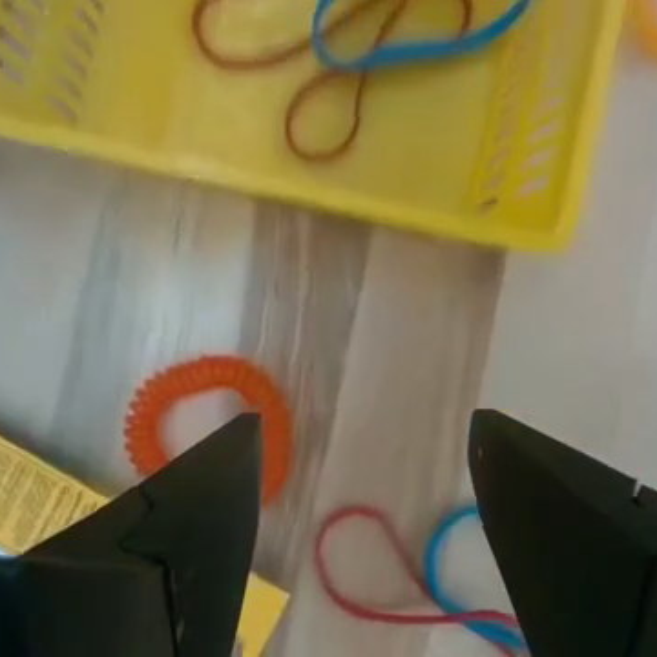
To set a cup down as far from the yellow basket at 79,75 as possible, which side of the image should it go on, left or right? right
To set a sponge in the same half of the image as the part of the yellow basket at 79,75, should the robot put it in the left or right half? left
